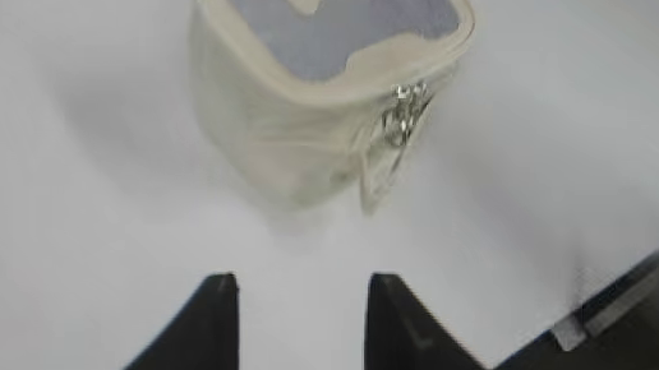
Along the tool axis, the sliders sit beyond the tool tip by three hundred forty-three millimetres.
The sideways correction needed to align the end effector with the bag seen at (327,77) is twenty-one millimetres to the right.
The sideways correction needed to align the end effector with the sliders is eighty-one millimetres to the right.
